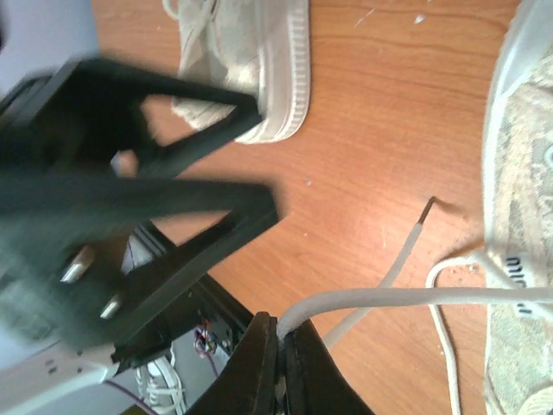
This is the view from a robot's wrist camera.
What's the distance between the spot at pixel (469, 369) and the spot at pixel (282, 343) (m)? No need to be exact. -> 0.20 m
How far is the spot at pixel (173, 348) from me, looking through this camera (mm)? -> 747 mm
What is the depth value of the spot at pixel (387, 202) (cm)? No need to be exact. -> 23 cm
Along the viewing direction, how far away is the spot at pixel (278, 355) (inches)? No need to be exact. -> 3 in
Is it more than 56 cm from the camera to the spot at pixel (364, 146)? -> no
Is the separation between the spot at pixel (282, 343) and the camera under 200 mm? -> yes
